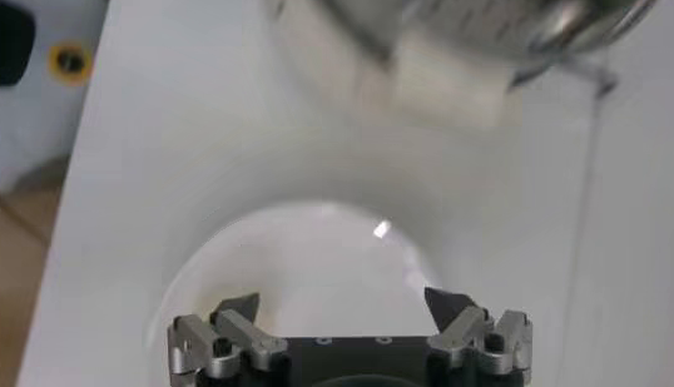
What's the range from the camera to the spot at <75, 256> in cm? 37.4 cm
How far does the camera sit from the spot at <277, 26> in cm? 44.2 cm
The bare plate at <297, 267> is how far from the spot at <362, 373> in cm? 28.5 cm
